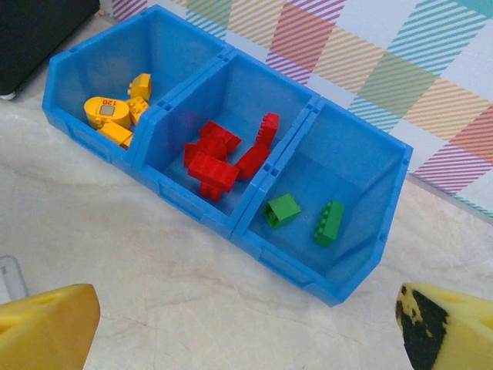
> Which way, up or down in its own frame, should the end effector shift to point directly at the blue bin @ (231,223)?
down
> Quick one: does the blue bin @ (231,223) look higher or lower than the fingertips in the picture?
higher
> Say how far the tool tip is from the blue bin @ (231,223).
approx 278 mm
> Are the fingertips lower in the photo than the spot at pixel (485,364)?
no
